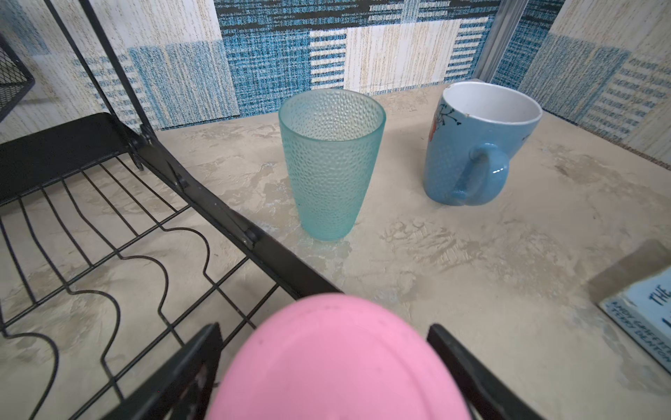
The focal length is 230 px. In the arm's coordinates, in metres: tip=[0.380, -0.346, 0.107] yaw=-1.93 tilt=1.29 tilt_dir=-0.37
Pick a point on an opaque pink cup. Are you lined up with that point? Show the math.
Opaque pink cup: pixel (334, 361)
Spot straight below the gripper: (324, 336)
Error right in the image ≈ 0.001 m
Error up in the image ≈ -0.020 m
Image right, in the arm's axes = (cos(yaw), sin(yaw)) = (cos(-1.93), sin(-1.93)) = (-0.352, -0.936)
Image up, in the arm's axes = (-sin(yaw), cos(yaw)) = (0.936, -0.352)
Move = error right × image right + error up × image up = 0.001 × (-0.352, -0.936) + (-0.020) × (0.936, -0.352) = (-0.019, 0.006) m
Goal = tip + move = (0.380, -0.346) + (-0.019, 0.006) = (0.361, -0.340) m
Length of the move = √((-0.019)² + 0.006²) = 0.01992 m
Lined up (within 0.02 m)? 0.01992 < 0.02, so yes
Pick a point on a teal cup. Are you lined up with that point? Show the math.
Teal cup: pixel (322, 181)
Spot straight below the gripper: (324, 336)
Error right in the image ≈ 0.000 m
Error up in the image ≈ 0.103 m
Image right, in the arm's axes = (cos(yaw), sin(yaw)) = (cos(-1.93), sin(-1.93)) = (-0.352, -0.936)
Image up, in the arm's axes = (-sin(yaw), cos(yaw)) = (0.936, -0.352)
Move = error right × image right + error up × image up = 0.000 × (-0.352, -0.936) + 0.103 × (0.936, -0.352) = (0.096, -0.036) m
Goal = tip + move = (0.380, -0.346) + (0.096, -0.036) = (0.476, -0.382) m
Length of the move = √(0.096² + (-0.036)²) = 0.103 m
Lined up (within 0.02 m)? 0.103 ≥ 0.02, so no
